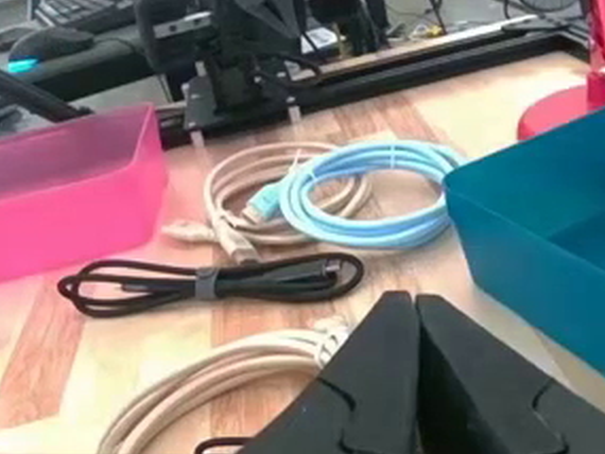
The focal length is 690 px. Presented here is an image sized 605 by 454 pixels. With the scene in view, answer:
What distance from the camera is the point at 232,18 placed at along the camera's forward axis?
21.28 inches

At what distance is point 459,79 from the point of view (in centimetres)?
75.1

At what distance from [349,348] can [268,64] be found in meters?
0.781

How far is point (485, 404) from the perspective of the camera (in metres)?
0.068

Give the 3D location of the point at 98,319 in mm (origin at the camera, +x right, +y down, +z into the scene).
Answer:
(-137, 62, 480)

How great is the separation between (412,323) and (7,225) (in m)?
0.509

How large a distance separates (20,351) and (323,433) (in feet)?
1.476

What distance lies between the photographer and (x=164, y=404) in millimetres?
369

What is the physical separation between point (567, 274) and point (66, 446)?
0.270m

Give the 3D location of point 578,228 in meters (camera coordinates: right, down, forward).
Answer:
(0.179, 0.001, 0.433)

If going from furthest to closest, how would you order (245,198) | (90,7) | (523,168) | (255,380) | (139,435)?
(90,7), (245,198), (523,168), (255,380), (139,435)

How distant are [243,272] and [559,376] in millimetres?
218

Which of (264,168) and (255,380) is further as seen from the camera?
(264,168)

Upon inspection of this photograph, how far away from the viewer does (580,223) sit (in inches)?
17.22

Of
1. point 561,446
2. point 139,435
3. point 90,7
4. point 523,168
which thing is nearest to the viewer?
point 561,446

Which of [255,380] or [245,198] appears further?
[245,198]

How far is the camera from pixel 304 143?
662 mm

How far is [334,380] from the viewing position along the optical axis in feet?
0.243

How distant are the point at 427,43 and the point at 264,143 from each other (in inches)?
10.95

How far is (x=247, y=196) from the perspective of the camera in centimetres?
60.6

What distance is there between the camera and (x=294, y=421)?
0.066 metres

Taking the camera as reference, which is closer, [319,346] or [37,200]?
[319,346]

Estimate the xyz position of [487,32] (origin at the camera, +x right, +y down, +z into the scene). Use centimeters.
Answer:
(22.8, -23.9, 82.3)
